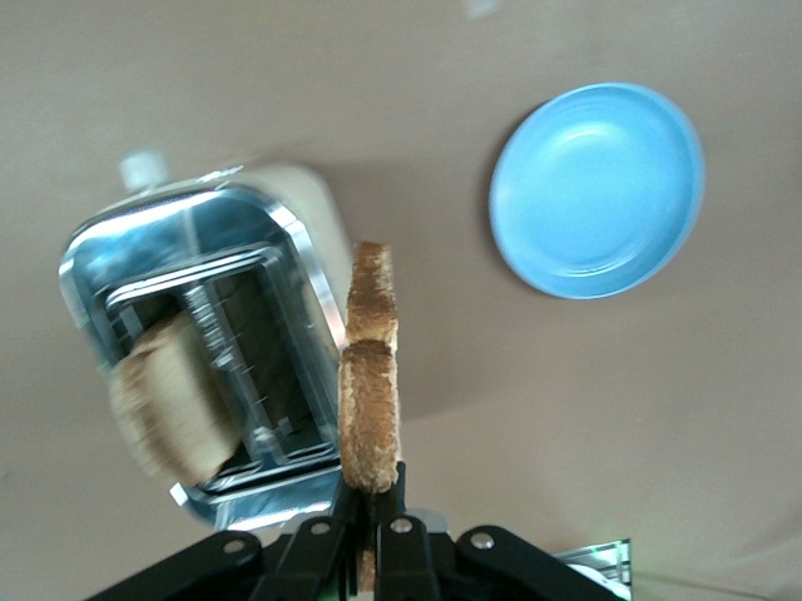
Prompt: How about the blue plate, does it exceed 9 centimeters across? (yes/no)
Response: yes

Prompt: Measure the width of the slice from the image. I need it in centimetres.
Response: about 1.7 centimeters

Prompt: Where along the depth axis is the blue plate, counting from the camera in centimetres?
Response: about 46.3 centimeters

